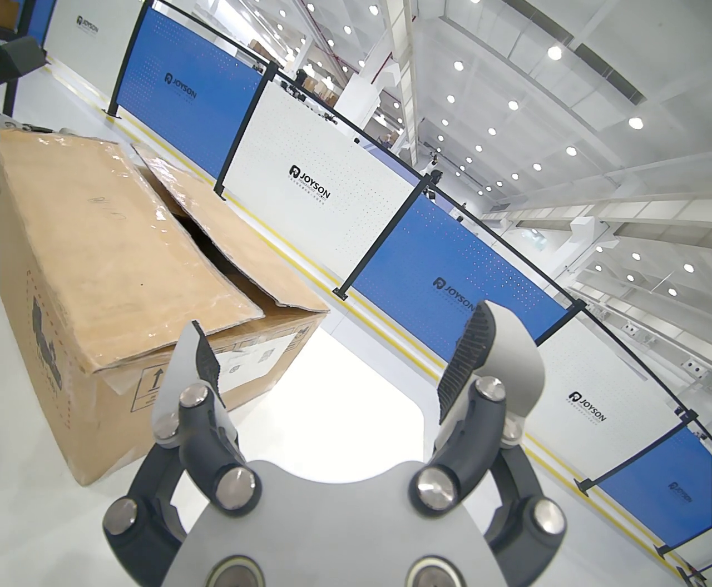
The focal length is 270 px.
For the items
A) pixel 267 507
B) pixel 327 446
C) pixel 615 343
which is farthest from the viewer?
pixel 615 343

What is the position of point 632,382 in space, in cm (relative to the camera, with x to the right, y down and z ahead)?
(215.3, 65.1, 191.9)

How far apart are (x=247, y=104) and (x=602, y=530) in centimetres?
439.7

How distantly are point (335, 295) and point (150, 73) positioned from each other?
2555 mm

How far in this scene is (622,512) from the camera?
2141 millimetres

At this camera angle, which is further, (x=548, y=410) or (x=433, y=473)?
(x=548, y=410)

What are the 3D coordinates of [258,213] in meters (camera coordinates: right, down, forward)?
(-0.813, -0.726, 2.395)

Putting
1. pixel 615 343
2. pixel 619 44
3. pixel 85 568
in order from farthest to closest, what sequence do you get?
pixel 619 44 → pixel 615 343 → pixel 85 568

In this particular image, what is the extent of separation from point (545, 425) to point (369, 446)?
252.2 centimetres

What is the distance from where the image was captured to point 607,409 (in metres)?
2.01

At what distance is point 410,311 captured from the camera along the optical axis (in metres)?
2.29

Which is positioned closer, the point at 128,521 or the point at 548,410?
the point at 128,521

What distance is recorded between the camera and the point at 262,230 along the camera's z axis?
2313 mm

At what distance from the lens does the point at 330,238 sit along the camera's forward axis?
2294 millimetres

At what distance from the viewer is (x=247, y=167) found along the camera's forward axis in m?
2.28

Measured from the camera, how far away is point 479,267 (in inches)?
80.70

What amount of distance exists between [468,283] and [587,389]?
123.9cm

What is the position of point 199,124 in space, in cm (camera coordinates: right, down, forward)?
(-127.6, -146.4, 222.7)

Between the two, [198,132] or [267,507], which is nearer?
[267,507]

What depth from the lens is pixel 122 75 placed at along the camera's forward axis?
2.26 m

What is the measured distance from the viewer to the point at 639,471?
2031mm

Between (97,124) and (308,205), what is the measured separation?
5.933 feet

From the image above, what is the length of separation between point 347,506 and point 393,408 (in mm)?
523
